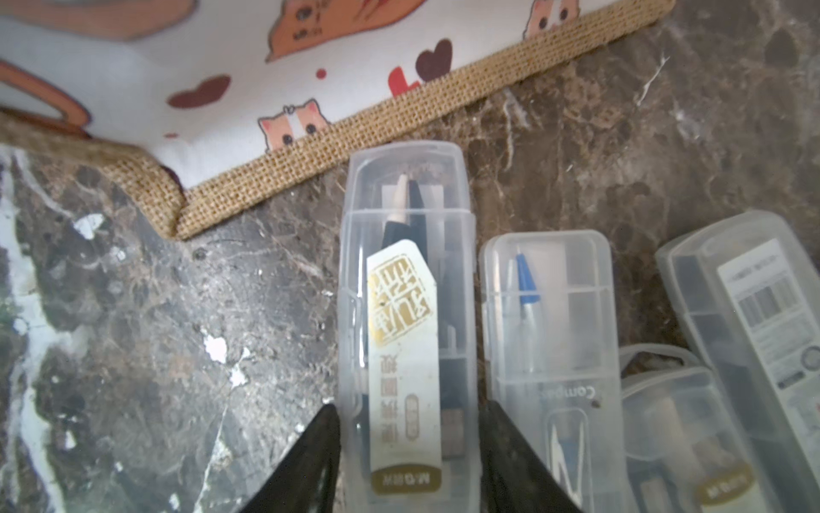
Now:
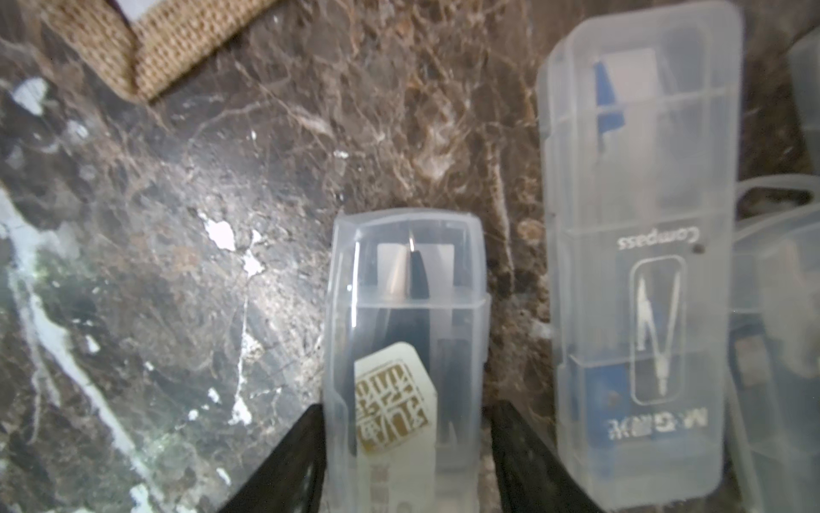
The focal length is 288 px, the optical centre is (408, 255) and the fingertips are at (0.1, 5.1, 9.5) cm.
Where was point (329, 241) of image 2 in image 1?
[308, 362]
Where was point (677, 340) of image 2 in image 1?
[586, 481]
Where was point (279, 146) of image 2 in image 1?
[279, 282]
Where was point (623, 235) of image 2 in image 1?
[538, 388]
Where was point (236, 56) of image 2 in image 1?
[258, 215]
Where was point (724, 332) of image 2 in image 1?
[624, 474]
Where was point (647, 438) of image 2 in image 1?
out of view
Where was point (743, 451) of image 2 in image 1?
out of view
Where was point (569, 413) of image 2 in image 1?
out of view
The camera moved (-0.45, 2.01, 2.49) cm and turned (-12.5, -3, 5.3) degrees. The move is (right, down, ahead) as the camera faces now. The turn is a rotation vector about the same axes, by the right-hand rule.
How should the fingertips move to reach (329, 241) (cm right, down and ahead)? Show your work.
Same point in image 1: (308, 362)
Lens distortion: small, but non-square pixels can throw off triangulation
Depth by eye: about 9.0 cm
Right of the camera = (x - centre x) * depth / focal length = (329 - 408) * 9.0 / 288 = -2.5 cm
Down from the camera = (y - centre y) * depth / focal length = (241 - 255) * 9.0 / 288 = -0.4 cm
Offset = (right, down, depth) - fingertips = (-2.5, -0.4, 9.0) - (0.1, 5.1, 9.5) = (-2.6, -5.5, -0.5) cm
Between the fingers? no
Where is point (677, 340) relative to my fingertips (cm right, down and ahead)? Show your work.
Same point in image 1: (586, 481)
Lens distortion: small
Without the rotation = (586, 481) rotated by (12.5, 3, -5.3) degrees = (599, 383)
Disparity in x = 599 - 677 = -78 px
Pixels from centre = 599 - 408 = 191 px
Depth = (focal length * move right - pixels from centre * move ahead) / disparity = (288 * (-0.45) - 191 * 2.49) / (-78) = (-129.6 - 475.59) / (-78) = -605.19 / (-78) = 7.8 cm
Right of the camera = (x - centre x) * depth / focal length = (677 - 408) * 7.8 / 288 = 7.3 cm
Down from the camera = (y - centre y) * depth / focal length = (340 - 255) * 7.8 / 288 = 2.3 cm
Offset = (right, down, depth) - fingertips = (7.3, 2.3, 7.8) - (0.1, 5.1, 9.5) = (7.2, -2.8, -1.7) cm
Between the fingers? no
